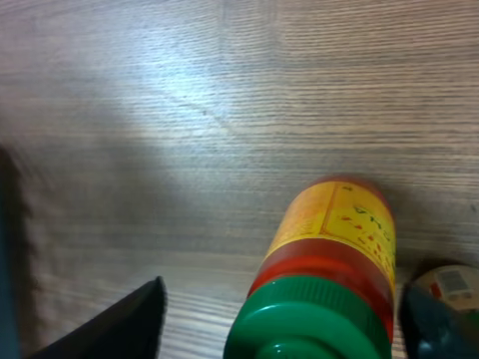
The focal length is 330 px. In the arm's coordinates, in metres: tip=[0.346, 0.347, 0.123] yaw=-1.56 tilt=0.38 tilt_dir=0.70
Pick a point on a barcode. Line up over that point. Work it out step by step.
Barcode: pixel (452, 283)
Spot straight below the gripper: (281, 297)
Offset right in the image ≈ 0.074 m
Offset up in the image ≈ -0.037 m, after correcting for the viewing angle (in raw pixels, the point is above the landing spot)
Image right, in the arm's axes = (cos(yaw), sin(yaw)) = (cos(-1.56), sin(-1.56)) = (0.011, -1.000)
Image up, in the arm's axes = (-sin(yaw), cos(yaw)) = (1.000, 0.011)
Move = offset right × image right + offset up × image up = 0.074 × (0.011, -1.000) + (-0.037) × (1.000, 0.011) = (-0.036, -0.074) m
Target = tip + move = (0.346, 0.347) + (-0.036, -0.074) = (0.310, 0.273) m
Distance to move = √((-0.036)² + (-0.074)²) = 0.082 m
Lined up before the move (within 0.02 m)? 0.082 ≥ 0.02, so no
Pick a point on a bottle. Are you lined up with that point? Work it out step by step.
Bottle: pixel (317, 310)
Spot straight below the gripper: (281, 297)
Offset right in the image ≈ 0.012 m
Offset up in the image ≈ 0.002 m
Image right, in the arm's axes = (cos(yaw), sin(yaw)) = (cos(-1.56), sin(-1.56)) = (0.011, -1.000)
Image up, in the arm's axes = (-sin(yaw), cos(yaw)) = (1.000, 0.011)
Move = offset right × image right + offset up × image up = 0.012 × (0.011, -1.000) + 0.002 × (1.000, 0.011) = (0.002, -0.012) m
Target = tip + move = (0.346, 0.347) + (0.002, -0.012) = (0.348, 0.335) m
Distance to move = √(0.002² + (-0.012)²) = 0.012 m
Lined up (within 0.02 m)? 0.012 < 0.02, so yes
